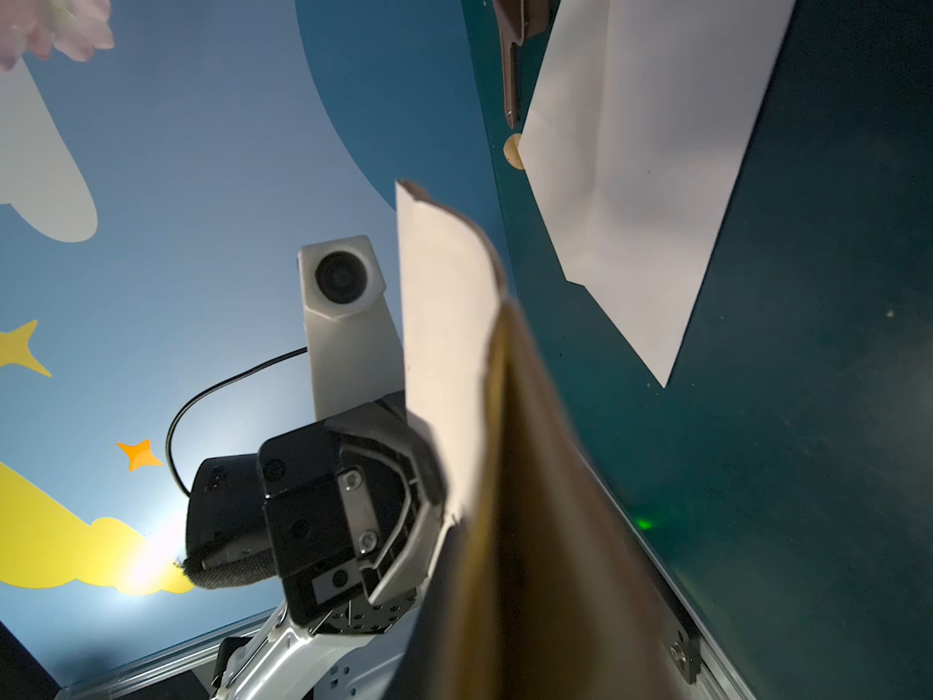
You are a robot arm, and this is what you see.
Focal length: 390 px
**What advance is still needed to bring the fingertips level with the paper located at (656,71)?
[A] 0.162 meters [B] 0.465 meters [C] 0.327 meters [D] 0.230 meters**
[A]

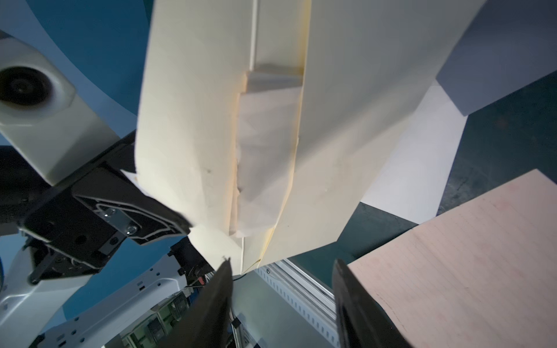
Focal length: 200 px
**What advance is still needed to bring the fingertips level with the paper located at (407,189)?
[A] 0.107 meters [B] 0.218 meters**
[A]

